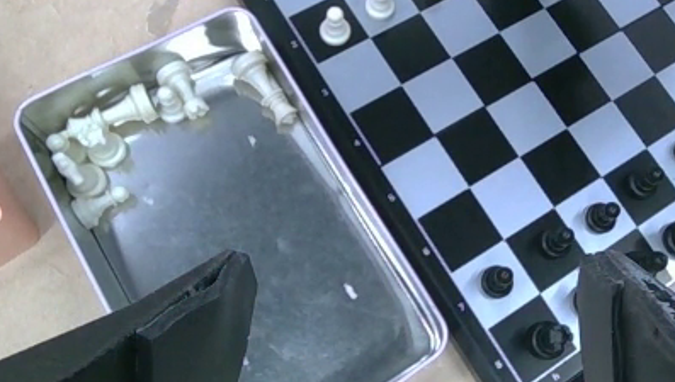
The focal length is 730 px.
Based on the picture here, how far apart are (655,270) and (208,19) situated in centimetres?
24.7

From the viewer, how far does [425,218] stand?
0.361 metres

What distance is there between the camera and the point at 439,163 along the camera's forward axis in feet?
1.209

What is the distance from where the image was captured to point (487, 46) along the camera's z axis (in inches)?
15.21

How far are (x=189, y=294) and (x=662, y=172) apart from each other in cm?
31.2

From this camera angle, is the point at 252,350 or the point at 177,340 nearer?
the point at 177,340

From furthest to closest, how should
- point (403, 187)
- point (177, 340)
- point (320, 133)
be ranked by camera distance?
1. point (403, 187)
2. point (320, 133)
3. point (177, 340)

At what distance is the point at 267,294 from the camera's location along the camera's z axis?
1.200 ft

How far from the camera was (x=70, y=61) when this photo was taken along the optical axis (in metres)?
0.403

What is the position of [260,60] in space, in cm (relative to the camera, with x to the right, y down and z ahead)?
(-3.7, -6.7, 38.1)

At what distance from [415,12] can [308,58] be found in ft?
0.208

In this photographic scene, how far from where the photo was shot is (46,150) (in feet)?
1.186

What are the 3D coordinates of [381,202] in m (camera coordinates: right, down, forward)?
(0.023, 0.005, 0.364)

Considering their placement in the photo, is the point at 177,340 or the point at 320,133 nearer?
the point at 177,340

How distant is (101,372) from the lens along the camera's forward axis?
0.091m

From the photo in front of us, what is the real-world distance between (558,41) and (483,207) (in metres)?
0.106

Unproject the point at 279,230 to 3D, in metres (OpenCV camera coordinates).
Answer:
(-0.027, 0.019, 0.374)

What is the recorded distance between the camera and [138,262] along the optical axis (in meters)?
0.371

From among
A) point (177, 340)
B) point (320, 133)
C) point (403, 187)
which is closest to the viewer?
point (177, 340)

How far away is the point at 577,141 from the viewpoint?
0.371 meters

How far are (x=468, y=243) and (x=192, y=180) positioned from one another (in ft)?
0.461

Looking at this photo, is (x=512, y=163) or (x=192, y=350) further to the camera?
(x=512, y=163)

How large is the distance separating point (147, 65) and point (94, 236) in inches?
3.35
